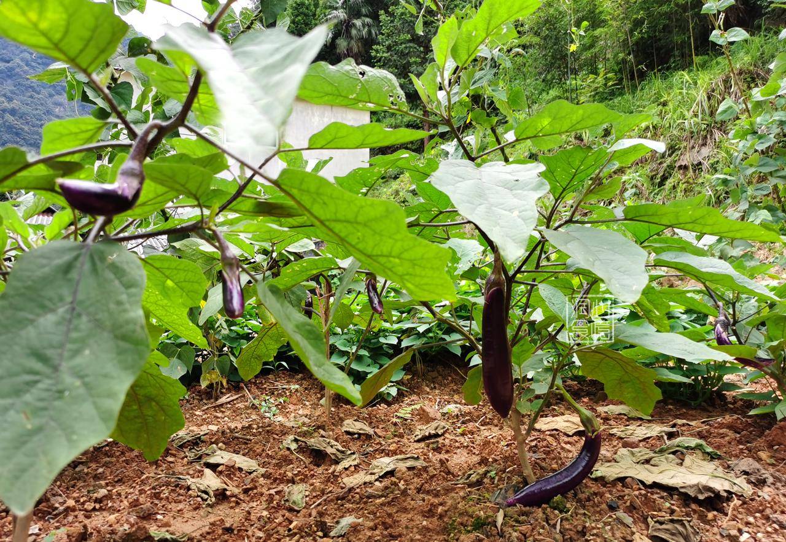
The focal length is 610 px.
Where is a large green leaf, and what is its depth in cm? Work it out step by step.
Location: (373, 235)
Edges: (281, 172), (454, 293)
Apparent span = √((454 - 281)² + (293 - 172)²) = 211 px
Real span ≈ 19.1 cm
Depth = focal length · real span / apparent span = 610 · 19.1 / 211 = 55.2 cm
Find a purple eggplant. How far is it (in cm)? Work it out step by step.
Location: (496, 344)
Edges: (496, 255), (502, 416)
Apparent span = √((502 - 496)² + (416 - 255)²) = 161 px
Real span ≈ 22.3 cm
Depth = focal length · real span / apparent span = 610 · 22.3 / 161 = 84.5 cm
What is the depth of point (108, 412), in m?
0.435
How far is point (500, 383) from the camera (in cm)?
84.4
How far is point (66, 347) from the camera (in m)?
0.456
